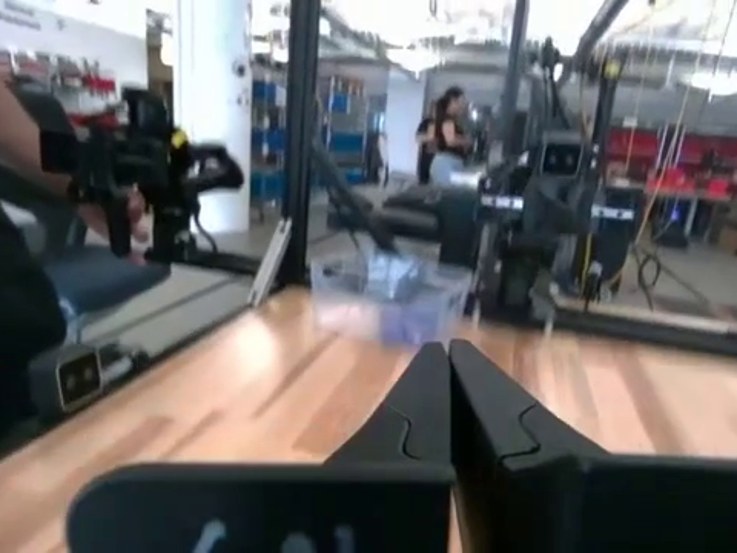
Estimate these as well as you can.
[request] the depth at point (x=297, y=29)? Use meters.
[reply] ~0.73 m.
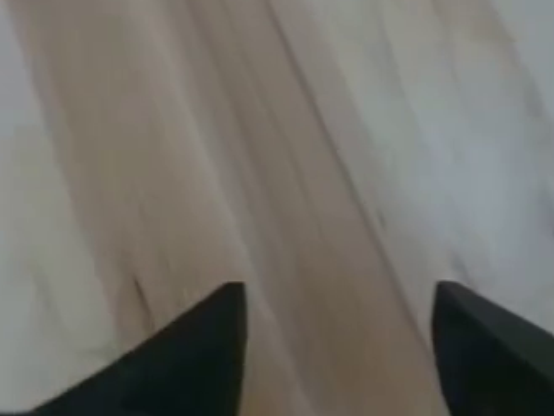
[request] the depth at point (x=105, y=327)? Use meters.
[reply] ~0.17 m.
